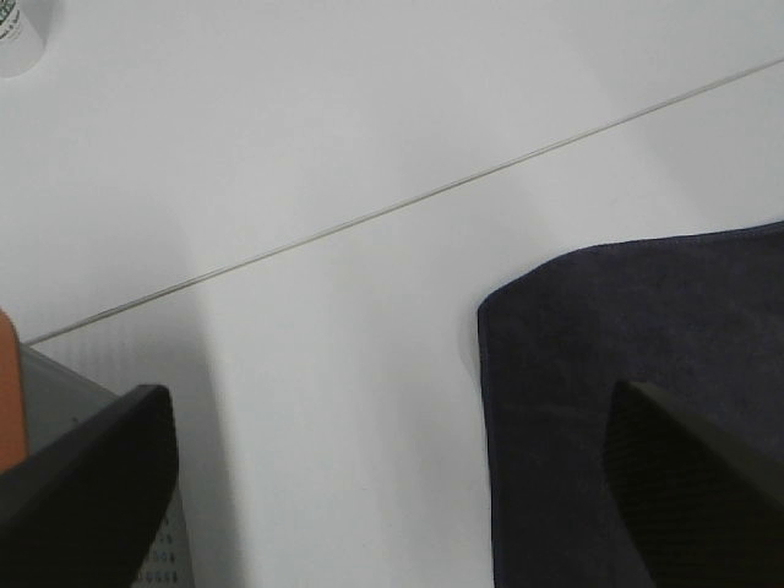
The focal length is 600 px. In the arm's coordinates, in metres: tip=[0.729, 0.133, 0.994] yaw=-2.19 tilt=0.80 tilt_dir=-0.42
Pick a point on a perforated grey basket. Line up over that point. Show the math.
Perforated grey basket: at (61, 398)
Where the gripper would land: (467, 502)
Offset right in the picture ≈ -0.184 m
Offset up in the picture ≈ 0.042 m
Picture right, in the arm's axes = (cos(yaw), sin(yaw)) = (cos(-2.19), sin(-2.19)) = (-0.580, -0.814)
Picture up, in the arm's axes = (-sin(yaw), cos(yaw)) = (0.814, -0.580)
Move = offset right × picture right + offset up × picture up = -0.184 × (-0.580, -0.814) + 0.042 × (0.814, -0.580) = (0.141, 0.125) m
New position = tip + move = (0.729, 0.133) + (0.141, 0.125) = (0.870, 0.258) m
Length of the move = √(0.141² + 0.125²) = 0.188 m
Lined up before moving (within 0.02 m)? 0.188 ≥ 0.02, so no
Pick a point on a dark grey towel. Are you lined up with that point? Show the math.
Dark grey towel: at (681, 312)
Where the gripper would land: (467, 502)
Offset right in the picture ≈ 0.142 m
Offset up in the picture ≈ 0.114 m
Picture right, in the arm's axes = (cos(yaw), sin(yaw)) = (cos(-2.19), sin(-2.19)) = (-0.580, -0.814)
Picture up, in the arm's axes = (-sin(yaw), cos(yaw)) = (0.814, -0.580)
Move = offset right × picture right + offset up × picture up = 0.142 × (-0.580, -0.814) + 0.114 × (0.814, -0.580) = (0.010, -0.182) m
New position = tip + move = (0.729, 0.133) + (0.010, -0.182) = (0.739, -0.049) m
Length of the move = √(0.010² + (-0.182)²) = 0.182 m
Lined up (within 0.02 m)? 0.182 ≥ 0.02, so no
